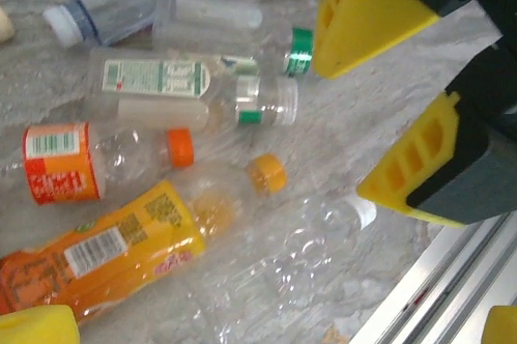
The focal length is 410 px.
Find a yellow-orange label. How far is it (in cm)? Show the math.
Pixel: (87, 270)
Opposite edges: (76, 229), (112, 304)
Size in pixels = √((112 − 76)² + (304 − 229)²) = 83 px
True size ≈ 5.3 cm
Distance from the camera = focal length × true size / size in pixels = 410 × 5.3 / 83 = 26.2 cm
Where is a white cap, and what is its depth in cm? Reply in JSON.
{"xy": [57, 17], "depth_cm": 32.6}
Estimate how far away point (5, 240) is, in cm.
29.8
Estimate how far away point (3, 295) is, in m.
0.229
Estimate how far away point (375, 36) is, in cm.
20.0
